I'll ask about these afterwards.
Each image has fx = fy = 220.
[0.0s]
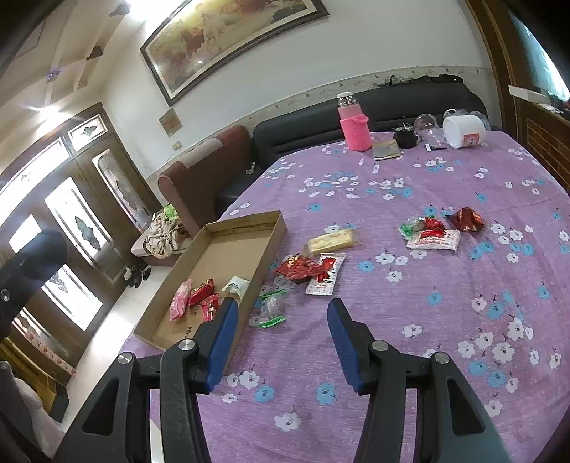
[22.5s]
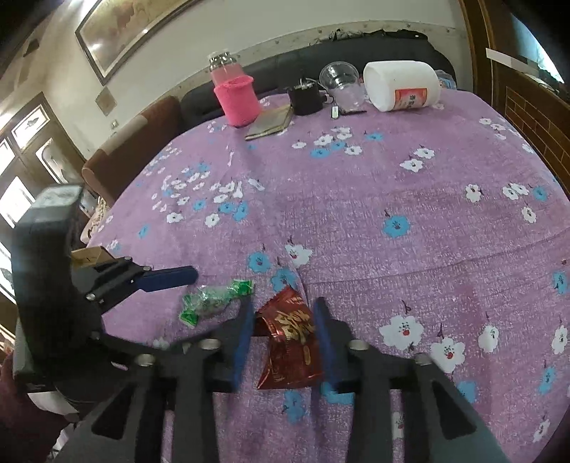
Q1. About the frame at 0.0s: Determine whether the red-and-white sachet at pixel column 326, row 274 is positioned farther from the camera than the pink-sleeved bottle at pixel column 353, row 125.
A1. No.

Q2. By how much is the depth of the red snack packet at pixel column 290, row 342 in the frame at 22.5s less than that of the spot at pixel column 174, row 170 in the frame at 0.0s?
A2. 117 centimeters.

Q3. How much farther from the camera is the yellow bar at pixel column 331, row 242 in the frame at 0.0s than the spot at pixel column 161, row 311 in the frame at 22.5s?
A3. 14 centimeters.

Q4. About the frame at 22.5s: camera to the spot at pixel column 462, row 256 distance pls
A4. About 12 centimeters.

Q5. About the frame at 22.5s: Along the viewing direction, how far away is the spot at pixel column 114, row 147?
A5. About 100 centimeters.

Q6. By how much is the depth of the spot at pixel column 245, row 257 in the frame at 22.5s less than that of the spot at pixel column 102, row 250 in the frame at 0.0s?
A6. 208 centimeters.

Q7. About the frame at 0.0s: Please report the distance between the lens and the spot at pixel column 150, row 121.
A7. About 213 centimeters.

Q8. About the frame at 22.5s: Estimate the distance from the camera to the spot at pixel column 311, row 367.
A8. About 10 centimeters.

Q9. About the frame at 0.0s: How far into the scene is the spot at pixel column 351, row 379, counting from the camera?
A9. About 7 centimeters.

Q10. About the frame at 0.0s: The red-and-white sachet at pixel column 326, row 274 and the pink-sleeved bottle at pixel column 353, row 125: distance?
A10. About 48 centimeters.

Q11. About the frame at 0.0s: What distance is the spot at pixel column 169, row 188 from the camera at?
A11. About 130 centimeters.

